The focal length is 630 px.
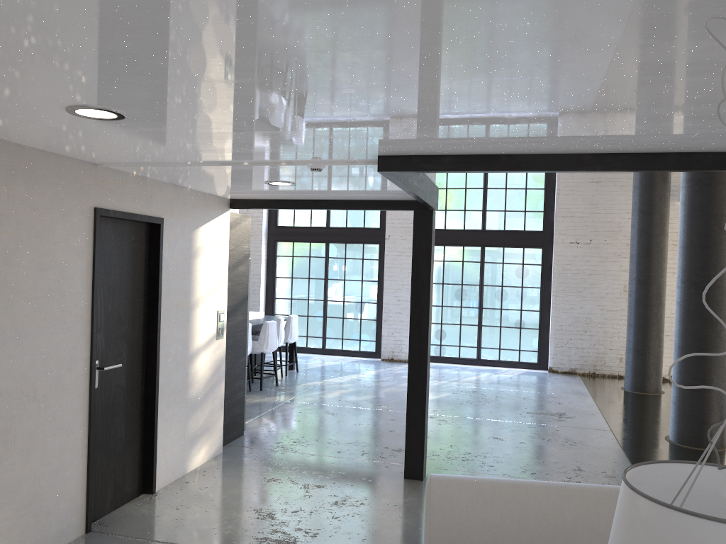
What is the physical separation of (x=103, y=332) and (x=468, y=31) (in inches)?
131

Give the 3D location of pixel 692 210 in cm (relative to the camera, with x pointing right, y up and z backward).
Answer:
(337, 73, -644)

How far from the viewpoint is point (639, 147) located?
2.82m

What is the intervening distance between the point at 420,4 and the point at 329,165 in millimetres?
2138

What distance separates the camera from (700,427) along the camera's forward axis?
6365 millimetres

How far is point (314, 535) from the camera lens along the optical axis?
397cm

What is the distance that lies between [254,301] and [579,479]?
8.27m

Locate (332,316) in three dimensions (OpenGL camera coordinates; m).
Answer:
(-0.59, -0.68, -12.36)

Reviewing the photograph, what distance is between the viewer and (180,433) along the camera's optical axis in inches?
195

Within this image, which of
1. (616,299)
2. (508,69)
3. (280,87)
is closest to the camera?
(508,69)

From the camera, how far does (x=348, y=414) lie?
24.0ft

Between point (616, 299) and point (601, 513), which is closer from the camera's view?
point (601, 513)

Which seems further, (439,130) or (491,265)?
(491,265)

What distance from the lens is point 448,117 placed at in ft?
7.85

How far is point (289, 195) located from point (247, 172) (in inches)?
46.2

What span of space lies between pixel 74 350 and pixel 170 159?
50.0 inches

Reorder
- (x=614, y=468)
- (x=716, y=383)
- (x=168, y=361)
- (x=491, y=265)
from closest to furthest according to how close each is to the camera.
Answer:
1. (x=168, y=361)
2. (x=614, y=468)
3. (x=716, y=383)
4. (x=491, y=265)

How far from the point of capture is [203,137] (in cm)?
293

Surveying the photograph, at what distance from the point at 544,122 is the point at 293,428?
4899mm

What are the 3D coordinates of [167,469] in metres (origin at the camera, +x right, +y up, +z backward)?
(-1.49, -1.43, -4.79)

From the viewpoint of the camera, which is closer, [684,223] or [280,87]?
[280,87]

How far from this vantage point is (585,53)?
1661mm

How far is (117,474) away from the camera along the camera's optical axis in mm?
4277
